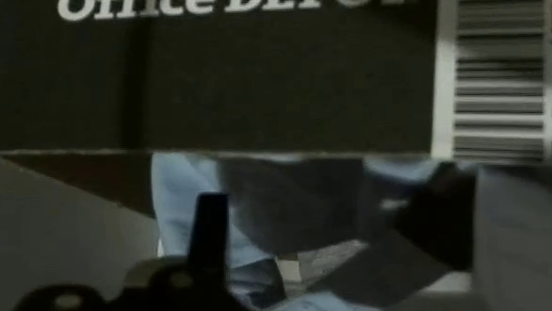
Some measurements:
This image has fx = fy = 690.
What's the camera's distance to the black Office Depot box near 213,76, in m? Depth: 0.155m.
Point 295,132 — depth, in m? It's about 0.146m away.
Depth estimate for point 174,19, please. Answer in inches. Maybe 6.4in.
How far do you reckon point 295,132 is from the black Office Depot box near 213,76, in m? Roughly 0.024m in a straight line.
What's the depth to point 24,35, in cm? It's roughly 17.2cm from the lens.
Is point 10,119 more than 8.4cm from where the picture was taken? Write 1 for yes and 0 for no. 1
